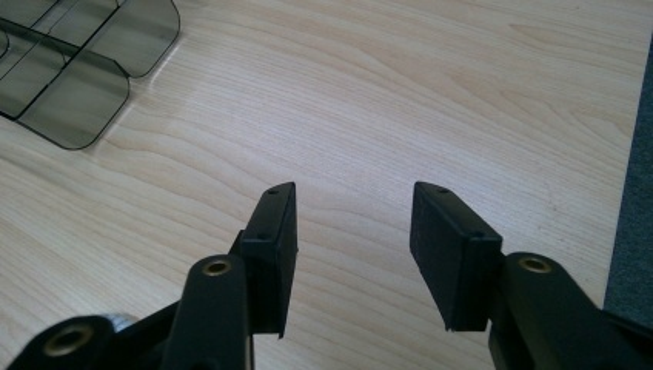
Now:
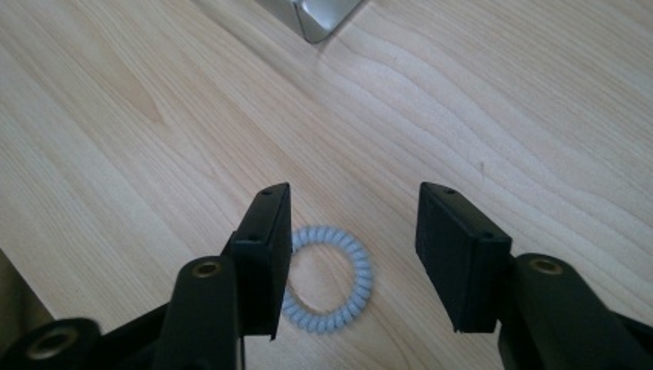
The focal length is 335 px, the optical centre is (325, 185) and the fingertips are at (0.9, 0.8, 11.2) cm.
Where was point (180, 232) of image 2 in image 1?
out of view
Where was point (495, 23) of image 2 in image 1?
[234, 95]
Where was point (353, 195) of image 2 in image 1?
[126, 275]
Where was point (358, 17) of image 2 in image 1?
[122, 119]
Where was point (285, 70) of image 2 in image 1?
[59, 178]
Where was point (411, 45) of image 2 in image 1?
[169, 129]
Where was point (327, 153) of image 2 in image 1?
[100, 243]
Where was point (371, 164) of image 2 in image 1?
[142, 241]
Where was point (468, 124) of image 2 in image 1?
[223, 180]
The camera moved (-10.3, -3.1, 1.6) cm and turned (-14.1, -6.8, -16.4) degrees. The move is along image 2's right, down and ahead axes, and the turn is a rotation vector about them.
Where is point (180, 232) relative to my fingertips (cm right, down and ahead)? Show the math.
In image 1: out of view, so can't triangulate
Estimated depth: about 18.6 cm
Right of the camera = (x - centre x) * depth / focal length = (180 - 325) * 18.6 / 335 = -8.1 cm
Down from the camera = (y - centre y) * depth / focal length = (232 - 185) * 18.6 / 335 = 2.6 cm
From the fingertips = (right, down, depth) - fingertips = (-8.1, 2.6, 18.6) - (0.9, 0.8, 11.2) = (-9.0, 1.8, 7.4) cm
Between the fingers? no
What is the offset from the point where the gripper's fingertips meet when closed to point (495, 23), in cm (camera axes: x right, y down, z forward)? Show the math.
In image 1: (234, 95)
Lens distortion: small
Without the rotation = (234, 95) rotated by (14.1, 6.8, 16.4) degrees = (311, -17)
Parallax in x = 311 - 495 = -184 px
Pixels from centre = 311 - 325 = -14 px
Depth = (focal length * move right - pixels from centre * move ahead) / parallax = (335 * (-10.3) - (-14) * 1.6) / (-184) = (-3450.5 - (-22.4)) / (-184) = -3428.1 / (-184) = 18.6 cm
Right of the camera = (x - centre x) * depth / focal length = (495 - 325) * 18.6 / 335 = 9.4 cm
Down from the camera = (y - centre y) * depth / focal length = (23 - 185) * 18.6 / 335 = -9.0 cm
From the fingertips = (right, down, depth) - fingertips = (9.4, -9.0, 18.6) - (0.9, 0.8, 11.2) = (8.5, -9.8, 7.4) cm
Between the fingers? no
